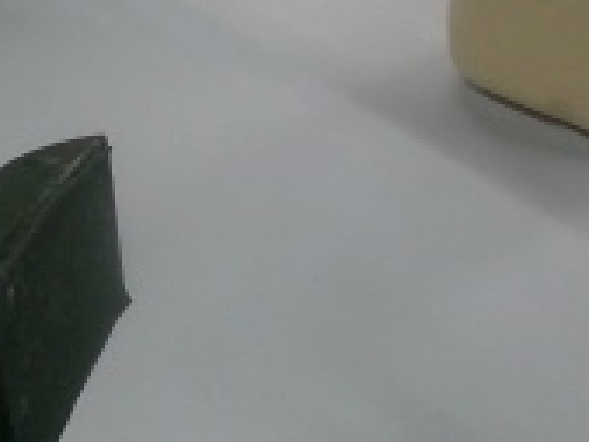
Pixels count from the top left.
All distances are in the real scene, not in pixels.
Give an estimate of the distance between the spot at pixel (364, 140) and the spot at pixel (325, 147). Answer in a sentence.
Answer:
Measured point to point, the spot at pixel (364, 140) and the spot at pixel (325, 147) are 0.5 inches apart.
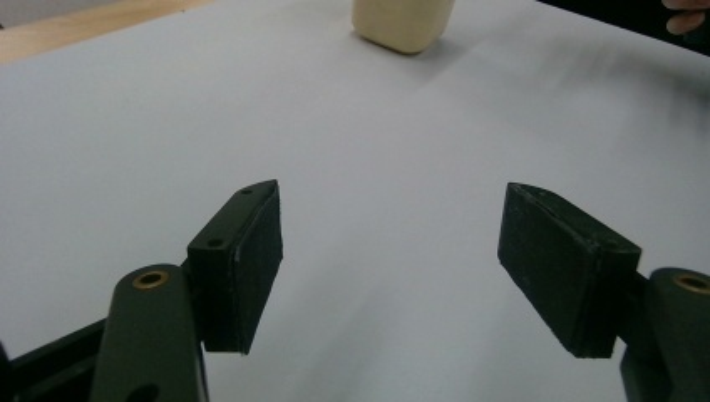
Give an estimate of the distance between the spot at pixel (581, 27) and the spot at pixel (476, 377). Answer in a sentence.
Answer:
Measured point to point, the spot at pixel (581, 27) and the spot at pixel (476, 377) are 19.2 inches apart.
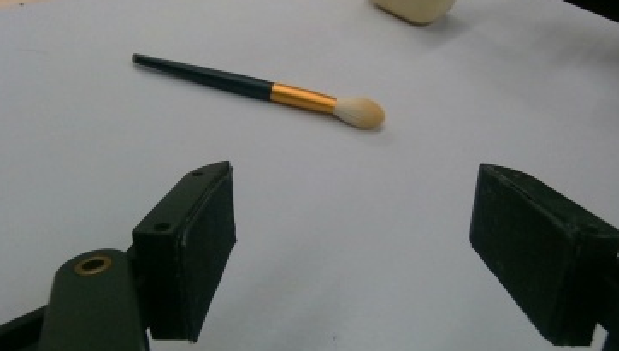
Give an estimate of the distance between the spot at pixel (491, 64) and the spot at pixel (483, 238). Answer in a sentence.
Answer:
Measured point to point, the spot at pixel (491, 64) and the spot at pixel (483, 238) are 13.0 inches apart.
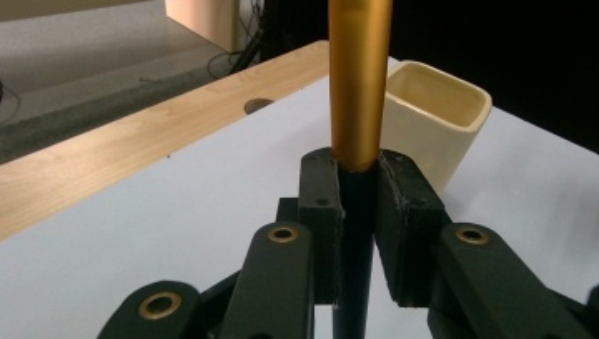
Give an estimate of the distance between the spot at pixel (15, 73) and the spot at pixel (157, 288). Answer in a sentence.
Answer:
Measured point to point, the spot at pixel (15, 73) and the spot at pixel (157, 288) are 74.7 inches apart.
